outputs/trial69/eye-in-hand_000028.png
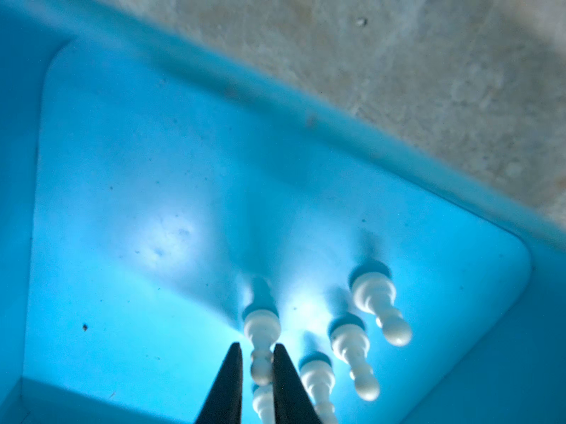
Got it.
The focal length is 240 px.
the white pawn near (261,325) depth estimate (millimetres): 94
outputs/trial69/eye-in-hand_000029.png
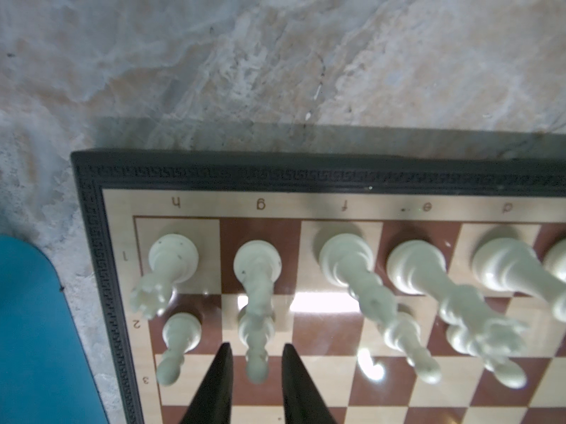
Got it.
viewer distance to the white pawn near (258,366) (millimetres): 80
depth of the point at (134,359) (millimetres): 101
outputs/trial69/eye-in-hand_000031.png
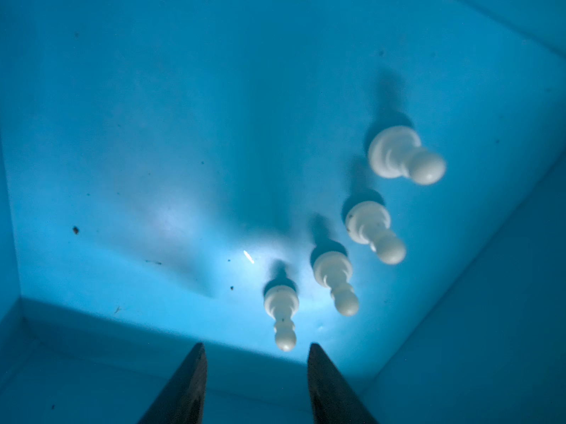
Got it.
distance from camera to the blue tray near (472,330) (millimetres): 101
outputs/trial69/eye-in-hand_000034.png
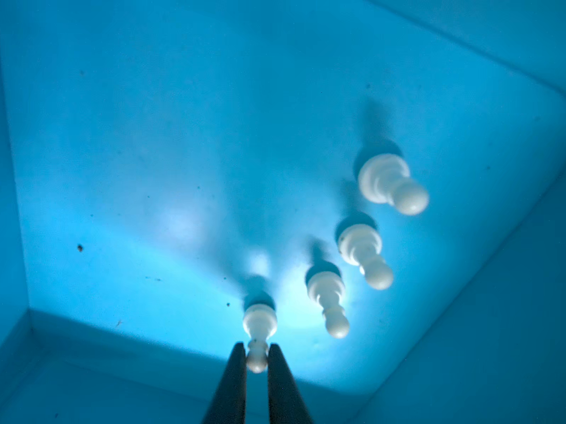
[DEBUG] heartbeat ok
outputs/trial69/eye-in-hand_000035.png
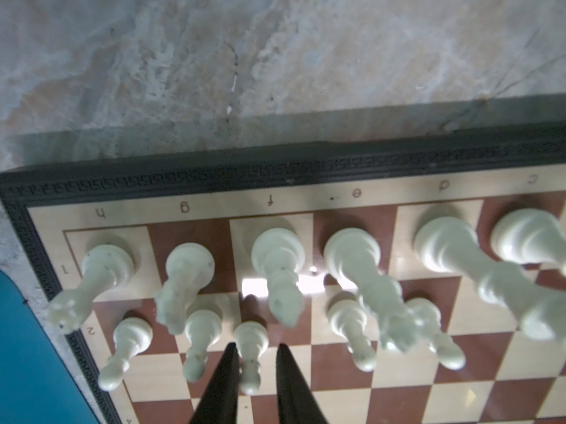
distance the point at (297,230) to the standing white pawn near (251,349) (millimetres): 50
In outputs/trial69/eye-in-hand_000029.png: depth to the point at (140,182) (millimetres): 80
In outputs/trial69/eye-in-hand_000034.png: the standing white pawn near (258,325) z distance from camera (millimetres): 102
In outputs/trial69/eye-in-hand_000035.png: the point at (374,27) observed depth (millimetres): 86
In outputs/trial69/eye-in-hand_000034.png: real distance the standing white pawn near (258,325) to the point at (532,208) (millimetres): 111
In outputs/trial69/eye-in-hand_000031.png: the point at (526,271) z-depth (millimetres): 92
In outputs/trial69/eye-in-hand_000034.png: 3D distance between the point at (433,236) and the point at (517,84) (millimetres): 50
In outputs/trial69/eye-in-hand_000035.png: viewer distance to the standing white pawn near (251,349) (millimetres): 96
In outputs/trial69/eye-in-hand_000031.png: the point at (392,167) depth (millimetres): 80
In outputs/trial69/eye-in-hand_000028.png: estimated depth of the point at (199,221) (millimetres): 83
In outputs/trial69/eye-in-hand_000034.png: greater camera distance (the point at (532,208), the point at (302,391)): point at (302,391)
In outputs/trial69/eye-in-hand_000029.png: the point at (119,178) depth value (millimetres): 79
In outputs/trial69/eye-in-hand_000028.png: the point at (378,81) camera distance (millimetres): 77
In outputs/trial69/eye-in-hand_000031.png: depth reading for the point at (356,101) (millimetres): 80
